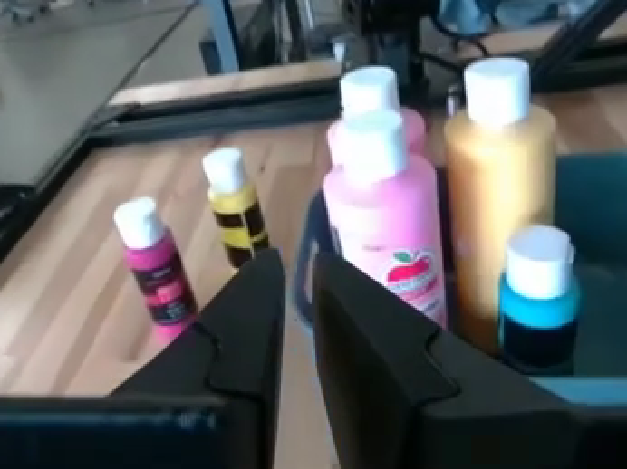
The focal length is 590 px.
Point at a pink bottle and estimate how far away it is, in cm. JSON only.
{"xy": [381, 189], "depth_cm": 24.6}
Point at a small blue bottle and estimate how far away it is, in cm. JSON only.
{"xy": [539, 296], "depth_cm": 25.4}
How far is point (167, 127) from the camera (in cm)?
68.7
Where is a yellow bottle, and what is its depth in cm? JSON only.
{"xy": [502, 133], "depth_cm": 26.2}
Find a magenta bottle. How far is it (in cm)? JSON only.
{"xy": [370, 93], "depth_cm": 28.1}
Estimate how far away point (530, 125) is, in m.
0.261
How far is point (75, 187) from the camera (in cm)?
64.2
